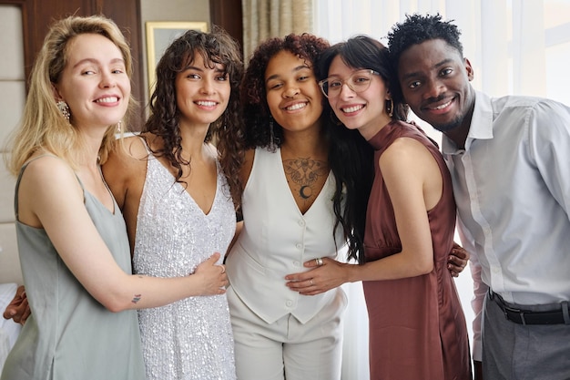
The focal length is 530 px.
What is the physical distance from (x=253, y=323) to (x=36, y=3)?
10.1 ft

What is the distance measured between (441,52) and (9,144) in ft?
4.10

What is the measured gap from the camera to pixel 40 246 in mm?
1297

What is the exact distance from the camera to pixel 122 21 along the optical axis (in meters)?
3.94

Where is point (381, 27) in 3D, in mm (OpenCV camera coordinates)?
(463, -781, 2549)

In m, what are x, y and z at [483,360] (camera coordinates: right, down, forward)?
(0.59, 0.51, 1.57)

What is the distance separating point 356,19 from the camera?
2.76m

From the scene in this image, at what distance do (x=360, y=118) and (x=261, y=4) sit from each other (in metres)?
2.28

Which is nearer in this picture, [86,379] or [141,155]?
[86,379]

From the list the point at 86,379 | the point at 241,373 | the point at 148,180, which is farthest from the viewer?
the point at 241,373

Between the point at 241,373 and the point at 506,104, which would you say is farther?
the point at 241,373

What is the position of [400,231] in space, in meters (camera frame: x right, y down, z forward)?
(0.34, 0.12, 1.56)

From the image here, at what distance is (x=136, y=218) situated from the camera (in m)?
1.58

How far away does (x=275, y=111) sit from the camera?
186 centimetres

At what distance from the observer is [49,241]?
1292mm

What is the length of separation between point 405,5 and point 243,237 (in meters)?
1.28

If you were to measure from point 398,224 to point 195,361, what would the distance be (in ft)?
2.44

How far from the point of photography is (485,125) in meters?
1.42

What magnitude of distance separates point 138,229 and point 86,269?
0.97 feet

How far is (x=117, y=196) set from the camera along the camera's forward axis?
1.57m

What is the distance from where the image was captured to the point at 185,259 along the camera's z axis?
161 cm

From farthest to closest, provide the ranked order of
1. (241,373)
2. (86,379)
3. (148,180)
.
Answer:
(241,373)
(148,180)
(86,379)
